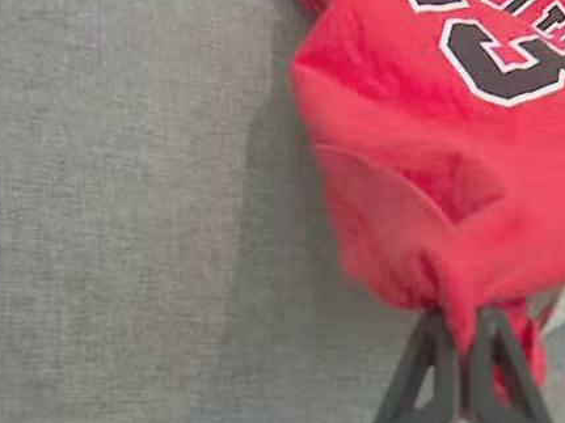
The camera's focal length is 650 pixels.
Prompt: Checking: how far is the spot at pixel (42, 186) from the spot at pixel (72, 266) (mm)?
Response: about 26 mm

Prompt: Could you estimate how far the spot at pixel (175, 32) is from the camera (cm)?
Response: about 25.8 cm

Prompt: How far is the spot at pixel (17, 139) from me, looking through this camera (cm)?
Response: about 21.3 cm

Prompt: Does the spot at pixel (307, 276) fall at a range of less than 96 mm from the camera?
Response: no

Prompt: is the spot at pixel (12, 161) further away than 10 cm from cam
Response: yes

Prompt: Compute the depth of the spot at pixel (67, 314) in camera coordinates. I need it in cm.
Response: about 19.5 cm

